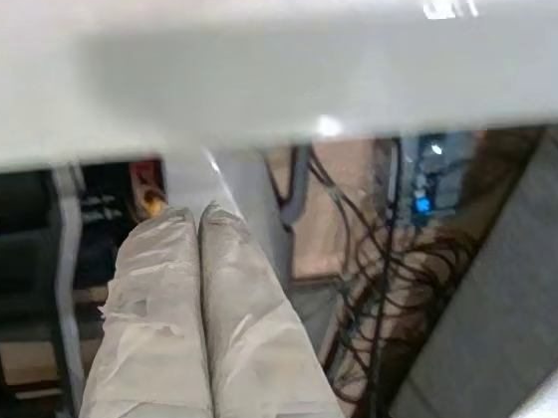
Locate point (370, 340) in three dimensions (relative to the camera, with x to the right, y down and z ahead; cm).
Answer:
(16.0, 24.2, 121.7)

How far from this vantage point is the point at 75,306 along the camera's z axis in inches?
24.16

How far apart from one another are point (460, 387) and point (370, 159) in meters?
0.35

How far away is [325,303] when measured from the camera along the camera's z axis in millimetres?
1102

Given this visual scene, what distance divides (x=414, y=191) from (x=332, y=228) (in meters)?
0.14

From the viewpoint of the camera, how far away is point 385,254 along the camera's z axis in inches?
40.43

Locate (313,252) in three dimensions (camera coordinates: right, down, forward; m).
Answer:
(0.048, 0.068, 1.027)

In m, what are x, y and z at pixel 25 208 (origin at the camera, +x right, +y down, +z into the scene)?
(-0.224, -0.002, 0.545)

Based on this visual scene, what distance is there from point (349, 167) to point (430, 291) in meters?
0.30

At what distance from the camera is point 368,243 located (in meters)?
1.02

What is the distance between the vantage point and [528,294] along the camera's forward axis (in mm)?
828

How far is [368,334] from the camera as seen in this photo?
3.919 feet

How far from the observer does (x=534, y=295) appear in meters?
0.82

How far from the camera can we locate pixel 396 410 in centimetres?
118.1

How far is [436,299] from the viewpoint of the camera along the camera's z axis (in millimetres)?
1103
